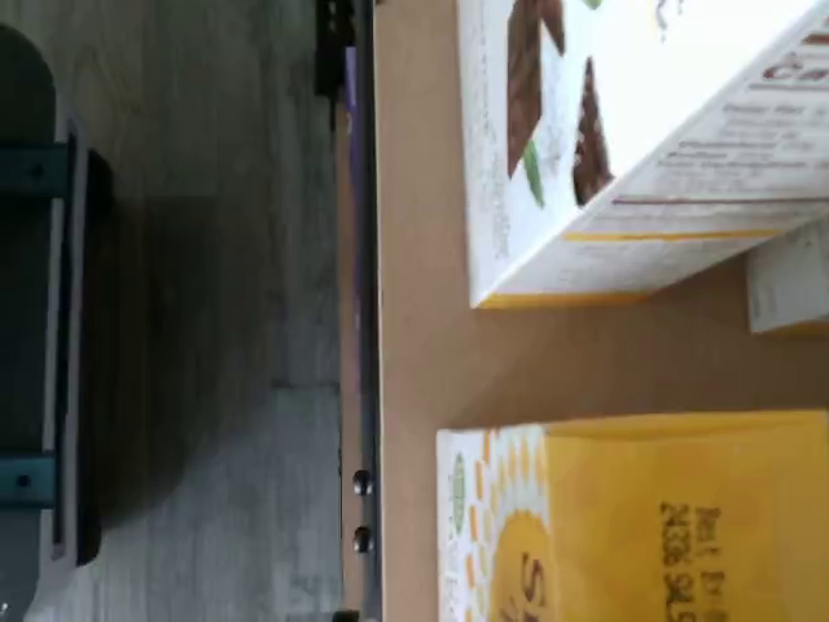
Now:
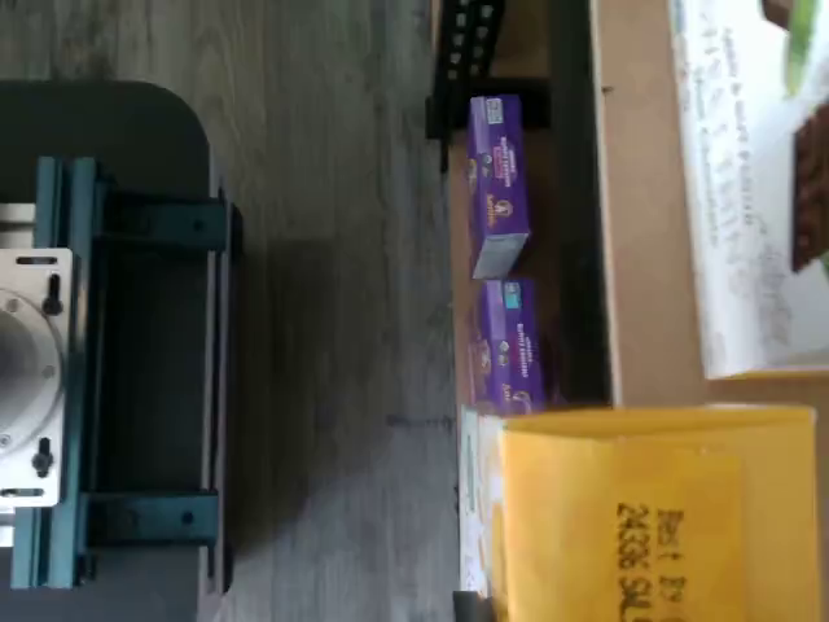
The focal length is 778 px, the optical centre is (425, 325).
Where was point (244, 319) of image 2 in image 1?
[118, 279]
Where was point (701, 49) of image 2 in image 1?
out of view
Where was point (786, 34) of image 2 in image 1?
out of view
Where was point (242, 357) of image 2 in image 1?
[117, 318]
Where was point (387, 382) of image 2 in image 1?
[272, 345]
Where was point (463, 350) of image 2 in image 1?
[346, 309]
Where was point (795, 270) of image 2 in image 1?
[510, 175]
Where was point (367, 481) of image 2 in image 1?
[249, 446]
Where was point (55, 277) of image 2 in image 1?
out of view
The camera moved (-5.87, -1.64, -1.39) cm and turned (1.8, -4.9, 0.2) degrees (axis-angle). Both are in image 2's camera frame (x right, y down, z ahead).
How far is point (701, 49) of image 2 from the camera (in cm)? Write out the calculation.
Same point in image 1: out of view, so can't triangulate
Depth: about 25.9 cm
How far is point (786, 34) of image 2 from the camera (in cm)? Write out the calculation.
Same point in image 1: out of view, so can't triangulate
Depth: about 20.0 cm
